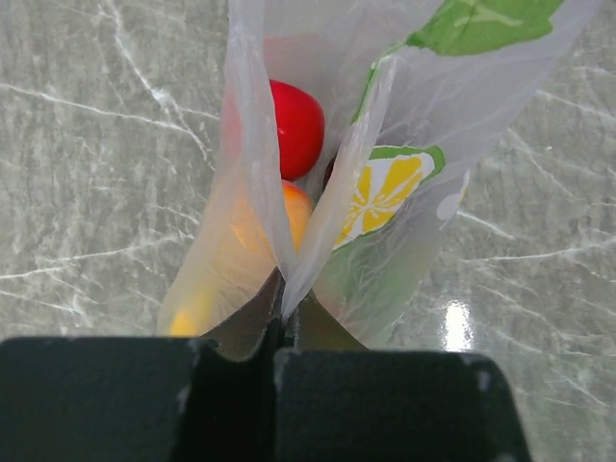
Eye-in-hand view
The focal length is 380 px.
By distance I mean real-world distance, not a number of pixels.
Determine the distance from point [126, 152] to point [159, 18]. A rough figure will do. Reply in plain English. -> The distance is about 14 centimeters.
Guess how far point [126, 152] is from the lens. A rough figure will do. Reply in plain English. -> Approximately 37 centimeters.
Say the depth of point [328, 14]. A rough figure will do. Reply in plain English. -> Estimated at 35 centimeters.
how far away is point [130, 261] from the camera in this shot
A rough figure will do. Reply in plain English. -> Depth: 36 centimeters.
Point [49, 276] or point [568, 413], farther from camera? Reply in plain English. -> I'd go with point [49, 276].
